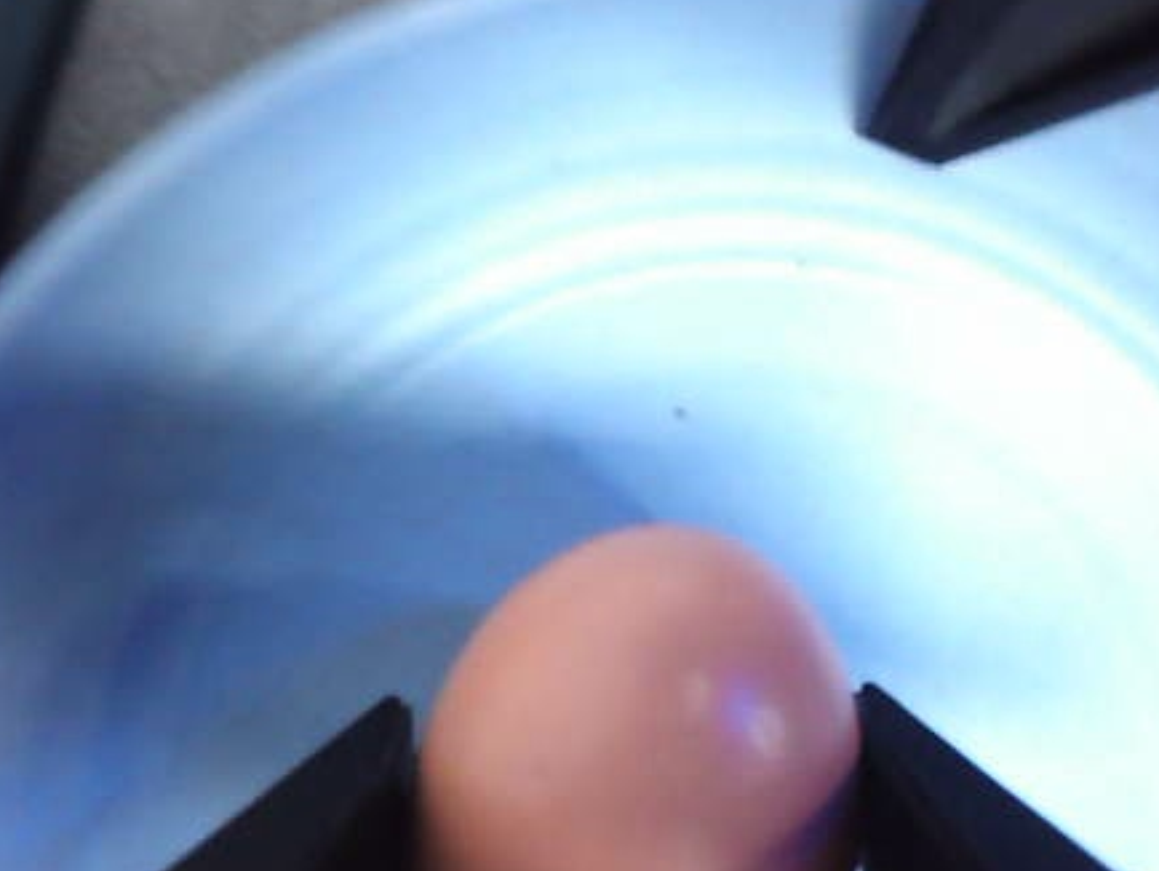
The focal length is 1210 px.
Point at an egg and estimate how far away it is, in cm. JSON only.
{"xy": [642, 752], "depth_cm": 10.3}
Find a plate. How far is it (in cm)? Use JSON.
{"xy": [540, 260], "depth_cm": 16.4}
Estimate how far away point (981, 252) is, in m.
0.173
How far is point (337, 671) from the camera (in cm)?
17.0
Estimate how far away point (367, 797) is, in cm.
10.3
